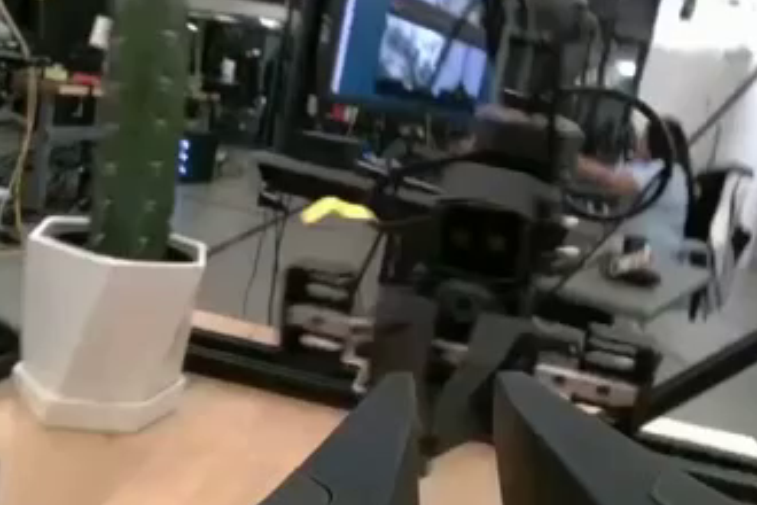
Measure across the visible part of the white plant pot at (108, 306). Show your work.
Physical span ≈ 12.2 cm
Opposite edges: (23, 314), (185, 342)
Apparent span = √((185 − 23)² + (342 − 314)²) = 164 px
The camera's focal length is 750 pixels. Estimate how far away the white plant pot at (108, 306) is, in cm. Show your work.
Depth = focal length × physical span / apparent span = 750 × 12.2 / 164 = 55.8 cm
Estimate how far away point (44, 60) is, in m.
4.347
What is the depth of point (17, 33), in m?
4.083
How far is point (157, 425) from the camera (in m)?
0.593
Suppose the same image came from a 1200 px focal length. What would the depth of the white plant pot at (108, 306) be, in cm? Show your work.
Depth = focal length × physical span / apparent span = 1200 × 12.2 / 164 = 89.3 cm
